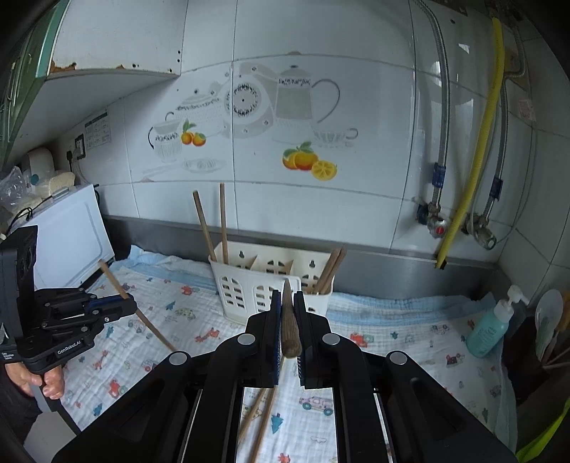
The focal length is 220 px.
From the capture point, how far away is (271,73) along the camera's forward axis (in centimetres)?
30.3

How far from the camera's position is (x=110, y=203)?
0.547m

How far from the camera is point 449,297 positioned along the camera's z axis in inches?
15.92

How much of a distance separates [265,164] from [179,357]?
0.381 m

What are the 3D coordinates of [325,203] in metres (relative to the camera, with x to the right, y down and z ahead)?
(0.078, -0.074, 0.407)

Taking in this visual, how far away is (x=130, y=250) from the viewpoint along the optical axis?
54.4cm

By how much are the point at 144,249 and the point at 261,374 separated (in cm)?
64.3

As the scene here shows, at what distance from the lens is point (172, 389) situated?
1.90 inches

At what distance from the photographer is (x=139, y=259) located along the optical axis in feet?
1.738

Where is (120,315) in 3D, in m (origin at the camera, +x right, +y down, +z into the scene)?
(-0.167, 0.074, 0.167)

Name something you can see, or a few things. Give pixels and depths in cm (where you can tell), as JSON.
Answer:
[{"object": "yellow hose", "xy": [477, 156]}, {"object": "teal pump bottle", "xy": [493, 324]}, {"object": "wooden chopstick", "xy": [118, 285]}, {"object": "white appliance", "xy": [71, 231]}, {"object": "cream utensil holder", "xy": [271, 281], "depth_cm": 31.2}]

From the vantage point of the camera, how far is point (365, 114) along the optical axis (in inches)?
12.11

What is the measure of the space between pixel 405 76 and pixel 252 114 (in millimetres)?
289

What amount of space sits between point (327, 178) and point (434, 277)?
318 millimetres

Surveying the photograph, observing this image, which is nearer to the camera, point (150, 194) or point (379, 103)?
point (379, 103)

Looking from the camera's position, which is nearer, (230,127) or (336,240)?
(230,127)

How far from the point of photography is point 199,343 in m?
0.344
